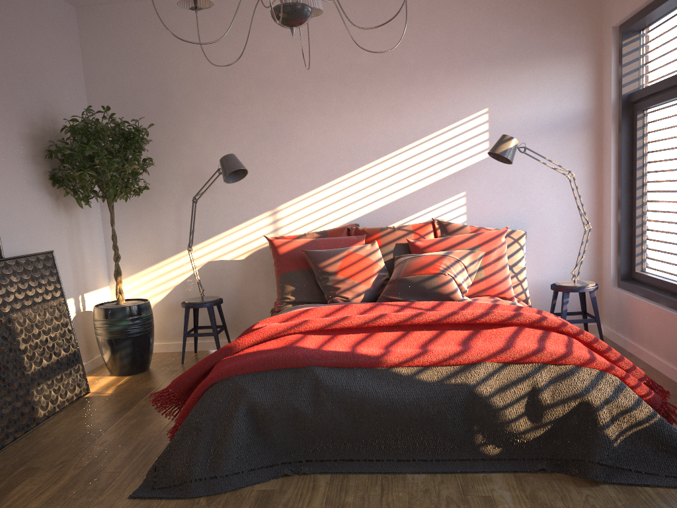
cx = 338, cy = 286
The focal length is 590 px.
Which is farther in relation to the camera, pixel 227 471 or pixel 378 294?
pixel 378 294

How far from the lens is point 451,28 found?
15.0ft

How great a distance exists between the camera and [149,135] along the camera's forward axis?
16.0ft

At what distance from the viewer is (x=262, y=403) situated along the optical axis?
2667 mm

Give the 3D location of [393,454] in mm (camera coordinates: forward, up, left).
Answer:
(2679, -771, -253)

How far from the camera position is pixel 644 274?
14.0 ft

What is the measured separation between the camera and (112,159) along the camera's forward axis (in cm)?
408

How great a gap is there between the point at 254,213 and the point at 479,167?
1.89 m

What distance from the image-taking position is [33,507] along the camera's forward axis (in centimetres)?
254

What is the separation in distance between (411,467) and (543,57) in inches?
136

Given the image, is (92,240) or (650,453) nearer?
(650,453)

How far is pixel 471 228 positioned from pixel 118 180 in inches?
104

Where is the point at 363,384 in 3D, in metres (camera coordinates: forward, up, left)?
(2.68, -0.45, -0.11)

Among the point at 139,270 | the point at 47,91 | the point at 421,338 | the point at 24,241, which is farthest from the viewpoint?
the point at 139,270

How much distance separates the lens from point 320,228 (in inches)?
192

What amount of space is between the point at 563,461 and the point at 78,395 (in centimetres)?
311

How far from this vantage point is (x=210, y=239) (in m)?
4.98

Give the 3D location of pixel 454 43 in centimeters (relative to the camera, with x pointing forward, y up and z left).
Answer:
(458, 190, -91)

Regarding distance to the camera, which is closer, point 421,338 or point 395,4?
point 421,338

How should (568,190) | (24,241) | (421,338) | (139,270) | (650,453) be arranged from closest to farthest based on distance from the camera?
(650,453)
(421,338)
(24,241)
(568,190)
(139,270)

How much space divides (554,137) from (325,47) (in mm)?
1949

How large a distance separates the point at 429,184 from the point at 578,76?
1.40 meters

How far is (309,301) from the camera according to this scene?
4.16 m
